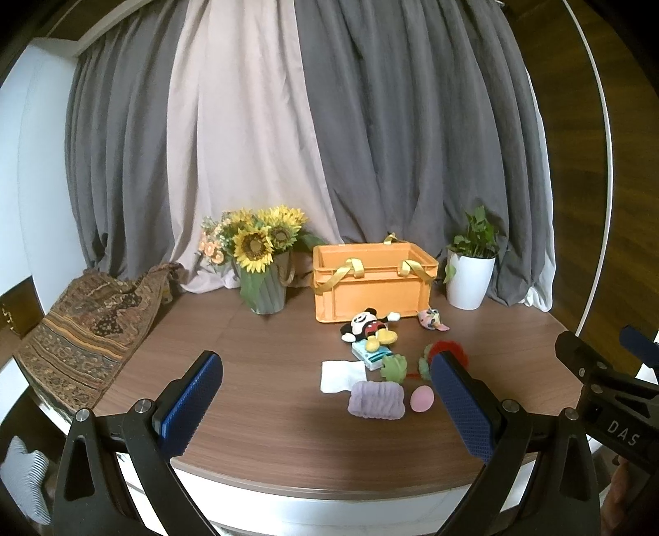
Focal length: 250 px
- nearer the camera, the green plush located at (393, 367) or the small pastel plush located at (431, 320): the green plush
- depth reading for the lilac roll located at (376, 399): 345mm
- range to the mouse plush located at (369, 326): 478mm
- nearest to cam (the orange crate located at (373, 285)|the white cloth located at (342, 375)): the white cloth
